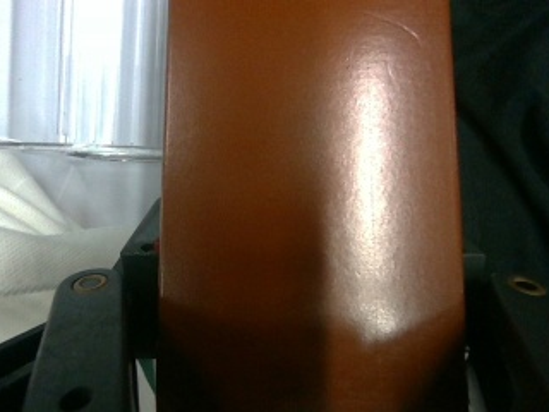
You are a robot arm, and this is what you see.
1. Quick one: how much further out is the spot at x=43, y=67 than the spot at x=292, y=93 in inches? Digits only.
4.8
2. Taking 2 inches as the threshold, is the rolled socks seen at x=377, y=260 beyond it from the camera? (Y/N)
not in this picture
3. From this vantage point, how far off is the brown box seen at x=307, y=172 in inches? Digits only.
2.7
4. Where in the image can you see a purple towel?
not found
